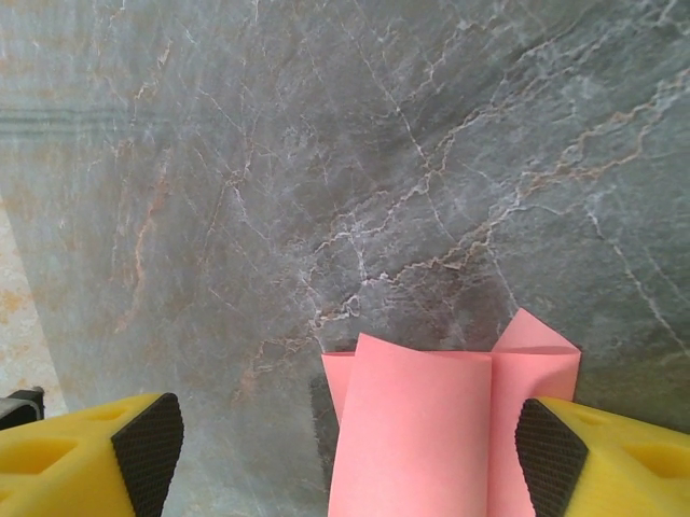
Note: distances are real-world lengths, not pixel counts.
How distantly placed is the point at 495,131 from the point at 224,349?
154 mm

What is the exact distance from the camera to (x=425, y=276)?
0.344 ft

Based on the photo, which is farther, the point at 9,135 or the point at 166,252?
the point at 9,135

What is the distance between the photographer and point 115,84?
21.4 centimetres

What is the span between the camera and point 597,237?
76mm

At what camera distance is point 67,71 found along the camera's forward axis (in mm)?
263

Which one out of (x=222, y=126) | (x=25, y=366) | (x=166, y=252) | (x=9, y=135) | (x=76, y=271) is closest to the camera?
(x=222, y=126)

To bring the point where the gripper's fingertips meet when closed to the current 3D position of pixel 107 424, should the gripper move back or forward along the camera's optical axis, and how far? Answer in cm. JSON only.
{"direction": "back", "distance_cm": 1.9}

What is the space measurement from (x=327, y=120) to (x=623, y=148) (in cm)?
7.2

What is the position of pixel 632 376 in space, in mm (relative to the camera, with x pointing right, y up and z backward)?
(52, -22, -77)

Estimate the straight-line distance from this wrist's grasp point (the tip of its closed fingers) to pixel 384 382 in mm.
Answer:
24

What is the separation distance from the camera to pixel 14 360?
601 millimetres

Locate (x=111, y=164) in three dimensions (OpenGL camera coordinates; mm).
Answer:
(-139, 53, -244)

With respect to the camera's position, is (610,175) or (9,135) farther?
(9,135)

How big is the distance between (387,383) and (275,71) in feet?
0.320

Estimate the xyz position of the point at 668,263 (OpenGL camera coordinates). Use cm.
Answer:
(5.3, -0.1, -7.0)

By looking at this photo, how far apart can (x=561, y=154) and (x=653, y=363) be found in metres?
0.041

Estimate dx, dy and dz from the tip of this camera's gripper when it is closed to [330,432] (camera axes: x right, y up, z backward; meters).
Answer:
(-0.007, -0.028, -0.055)

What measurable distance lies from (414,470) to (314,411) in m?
0.056

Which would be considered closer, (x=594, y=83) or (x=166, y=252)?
(x=594, y=83)

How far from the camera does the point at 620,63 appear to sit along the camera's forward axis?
6.8 centimetres

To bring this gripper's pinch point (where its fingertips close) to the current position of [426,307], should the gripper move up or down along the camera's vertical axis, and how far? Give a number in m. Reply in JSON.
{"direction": "up", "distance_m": 0.022}

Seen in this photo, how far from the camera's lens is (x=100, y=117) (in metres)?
0.239

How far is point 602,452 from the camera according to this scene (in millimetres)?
66

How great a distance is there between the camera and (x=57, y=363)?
0.550 m

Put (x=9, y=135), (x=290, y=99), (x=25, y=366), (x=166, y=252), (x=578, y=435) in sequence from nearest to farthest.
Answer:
(x=578, y=435)
(x=290, y=99)
(x=166, y=252)
(x=9, y=135)
(x=25, y=366)

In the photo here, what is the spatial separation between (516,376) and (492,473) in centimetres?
2.7
